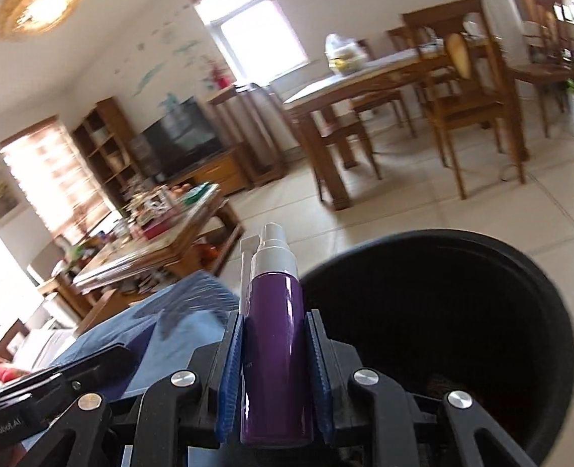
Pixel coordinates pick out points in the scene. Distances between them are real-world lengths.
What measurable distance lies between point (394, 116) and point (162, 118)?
2.639 m

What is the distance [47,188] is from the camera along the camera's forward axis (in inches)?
125.09

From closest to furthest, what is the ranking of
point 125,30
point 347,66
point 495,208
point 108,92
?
point 495,208, point 347,66, point 125,30, point 108,92

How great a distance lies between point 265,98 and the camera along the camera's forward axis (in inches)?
124.41

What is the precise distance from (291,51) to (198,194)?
193.6 cm

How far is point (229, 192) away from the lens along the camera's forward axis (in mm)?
3402

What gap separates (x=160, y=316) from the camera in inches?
15.11

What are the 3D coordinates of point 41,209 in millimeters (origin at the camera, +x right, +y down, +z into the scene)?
(-3117, -351, 3051)

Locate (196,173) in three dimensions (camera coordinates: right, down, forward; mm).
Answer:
(-1021, -680, 3373)

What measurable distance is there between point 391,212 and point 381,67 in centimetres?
82.9

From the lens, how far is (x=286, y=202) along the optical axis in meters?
2.564

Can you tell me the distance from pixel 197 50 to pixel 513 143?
328.2 centimetres

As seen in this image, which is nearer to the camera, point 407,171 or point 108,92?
point 407,171

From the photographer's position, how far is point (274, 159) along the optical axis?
10.457 feet

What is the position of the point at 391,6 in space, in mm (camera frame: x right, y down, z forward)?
(1052, -2248, 2342)

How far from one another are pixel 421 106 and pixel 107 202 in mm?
4207

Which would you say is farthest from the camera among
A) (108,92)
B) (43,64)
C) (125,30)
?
(108,92)

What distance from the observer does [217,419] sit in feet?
0.213

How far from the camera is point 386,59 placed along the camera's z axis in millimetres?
1639

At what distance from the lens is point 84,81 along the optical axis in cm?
347.5

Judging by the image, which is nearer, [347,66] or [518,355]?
[518,355]

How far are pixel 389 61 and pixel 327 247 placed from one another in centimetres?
118.1
